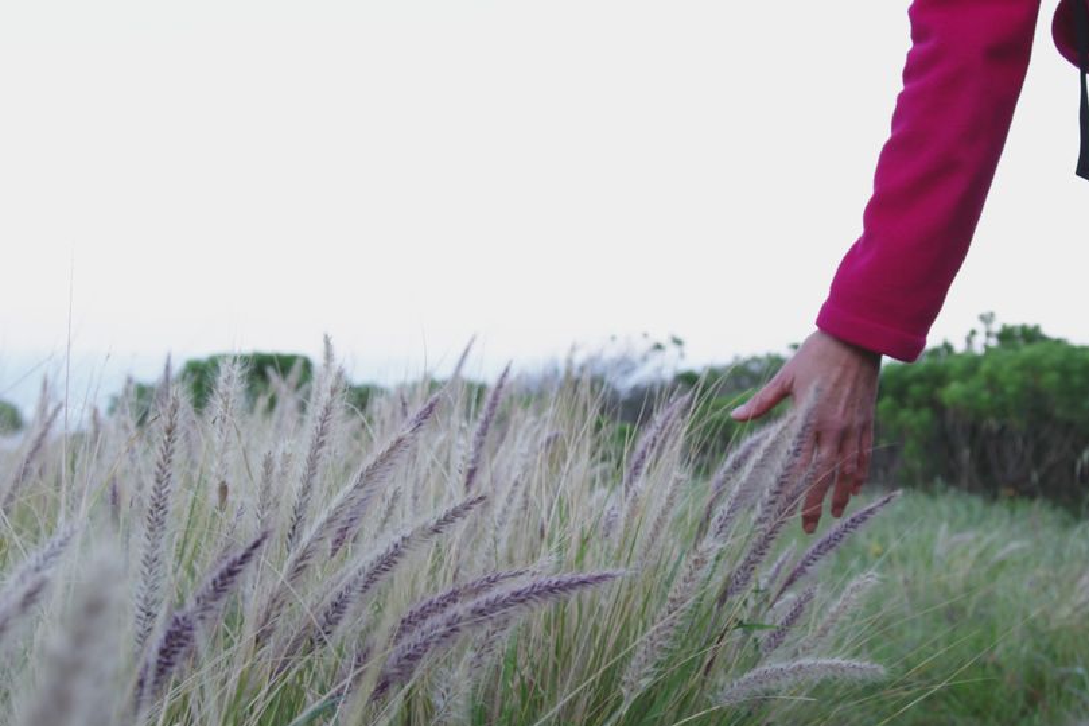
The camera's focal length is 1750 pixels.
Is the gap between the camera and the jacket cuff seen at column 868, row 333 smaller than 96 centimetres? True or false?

False

